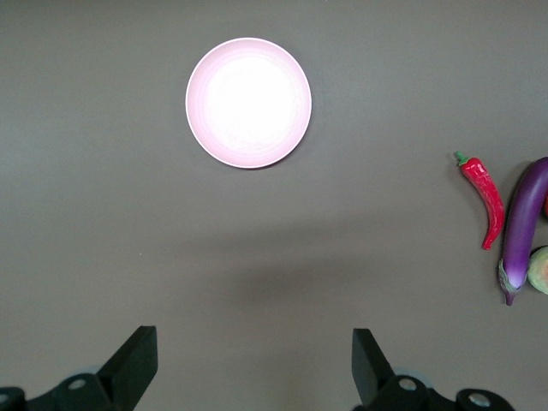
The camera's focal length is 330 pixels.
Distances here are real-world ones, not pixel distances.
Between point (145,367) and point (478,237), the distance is 0.581 m.
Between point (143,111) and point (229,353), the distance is 0.452 m.
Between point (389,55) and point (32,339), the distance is 0.811 m.
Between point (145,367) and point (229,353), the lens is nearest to point (145,367).
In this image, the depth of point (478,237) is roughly 0.561 m.
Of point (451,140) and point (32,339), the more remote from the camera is point (32,339).
